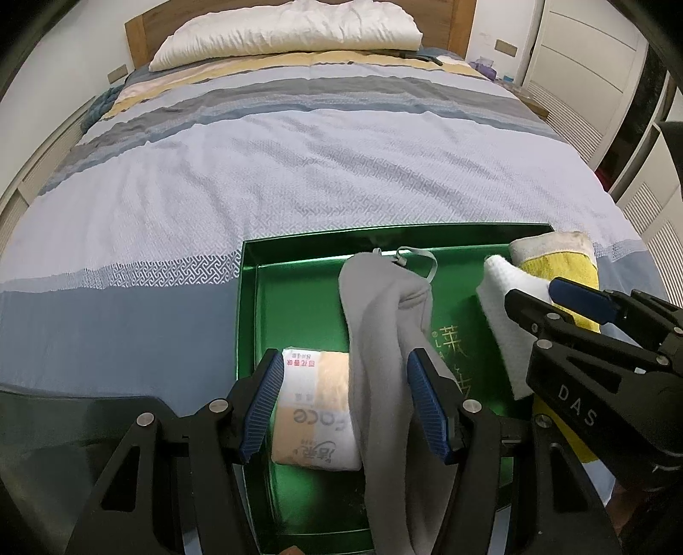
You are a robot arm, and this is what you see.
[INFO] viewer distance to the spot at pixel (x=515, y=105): 493 mm.
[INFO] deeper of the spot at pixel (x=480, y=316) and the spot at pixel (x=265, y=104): The spot at pixel (x=265, y=104).
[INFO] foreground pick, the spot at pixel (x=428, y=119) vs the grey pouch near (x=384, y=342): The grey pouch near (x=384, y=342).
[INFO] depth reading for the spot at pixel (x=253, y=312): 186 mm.
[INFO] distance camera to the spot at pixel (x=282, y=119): 344 mm.
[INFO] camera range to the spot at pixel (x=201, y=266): 207 mm.
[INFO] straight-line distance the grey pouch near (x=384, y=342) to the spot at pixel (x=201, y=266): 169 mm.
